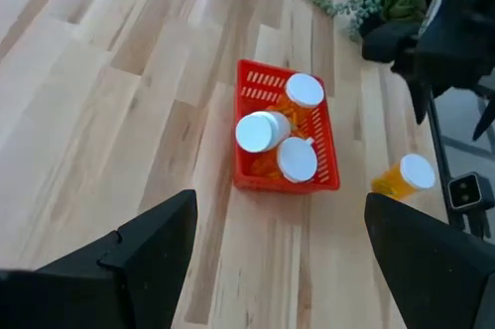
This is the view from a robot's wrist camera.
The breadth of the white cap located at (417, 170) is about 4.6 cm.
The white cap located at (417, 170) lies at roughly 37.8 cm from the camera.
